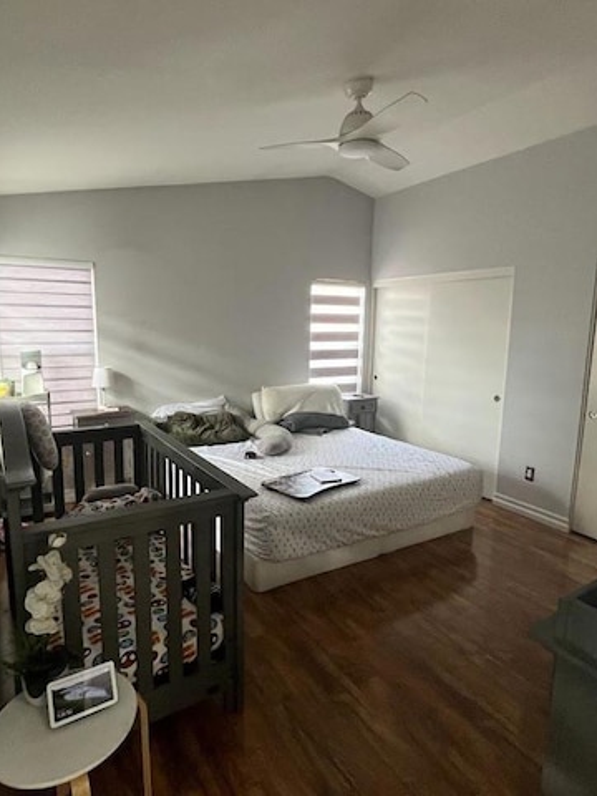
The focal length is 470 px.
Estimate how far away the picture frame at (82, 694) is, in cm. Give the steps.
Endpoints: (46, 708), (117, 681)
True span ≈ 20.4 cm
Span in the image = sqrt((117 - 46)^2 + (708 - 681)^2) = 76 px
Depth = focal length * true span / span in the image = 470 * 20.4 / 76 = 126.2 cm
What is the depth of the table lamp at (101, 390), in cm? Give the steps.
Endpoints: (101, 366), (101, 409)
True span ≈ 37.6 cm
Span in the image = 409 - 366 = 43 px
Depth = focal length * true span / span in the image = 470 * 37.6 / 43 = 411.0 cm
